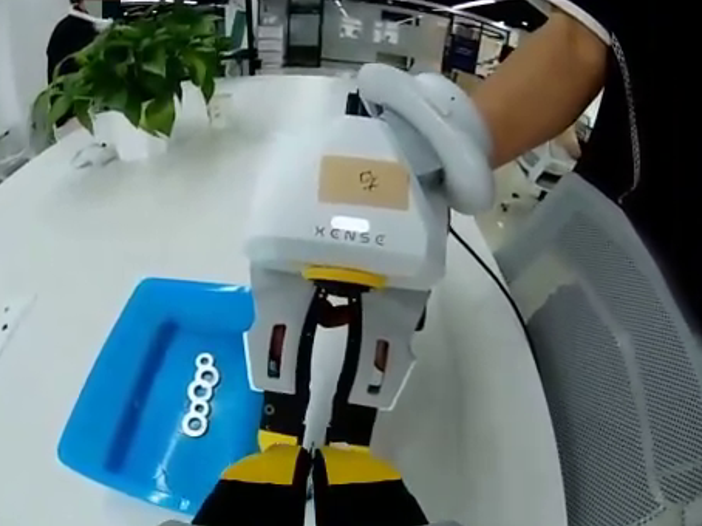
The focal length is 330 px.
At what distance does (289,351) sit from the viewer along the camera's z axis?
0.149m

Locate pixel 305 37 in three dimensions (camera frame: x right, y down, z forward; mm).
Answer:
(-668, -4236, 5012)

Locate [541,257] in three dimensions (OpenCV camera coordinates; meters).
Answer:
(0.247, -0.014, 0.370)

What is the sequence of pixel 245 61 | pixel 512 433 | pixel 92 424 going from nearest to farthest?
pixel 92 424, pixel 512 433, pixel 245 61

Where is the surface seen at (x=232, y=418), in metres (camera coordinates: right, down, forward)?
(-0.084, 0.112, 0.206)

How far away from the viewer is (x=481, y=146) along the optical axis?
3.69 inches

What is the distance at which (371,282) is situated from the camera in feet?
0.320

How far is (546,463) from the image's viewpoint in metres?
0.205

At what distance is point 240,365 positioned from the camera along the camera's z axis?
24.1 centimetres

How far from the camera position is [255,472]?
3.04 inches

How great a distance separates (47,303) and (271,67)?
6507mm

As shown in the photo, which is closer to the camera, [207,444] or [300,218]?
[300,218]

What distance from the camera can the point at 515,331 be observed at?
0.317 meters

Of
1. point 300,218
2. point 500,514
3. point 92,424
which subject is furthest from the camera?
point 500,514

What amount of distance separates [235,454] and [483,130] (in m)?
0.228

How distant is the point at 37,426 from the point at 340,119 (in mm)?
320

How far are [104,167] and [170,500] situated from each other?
0.677 m

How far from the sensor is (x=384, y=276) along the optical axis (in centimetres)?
9.6

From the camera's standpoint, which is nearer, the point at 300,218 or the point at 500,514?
the point at 300,218

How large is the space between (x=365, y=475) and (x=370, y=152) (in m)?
0.093

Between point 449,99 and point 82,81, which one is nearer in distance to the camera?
point 449,99

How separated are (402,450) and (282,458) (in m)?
0.151

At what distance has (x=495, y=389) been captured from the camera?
260 mm
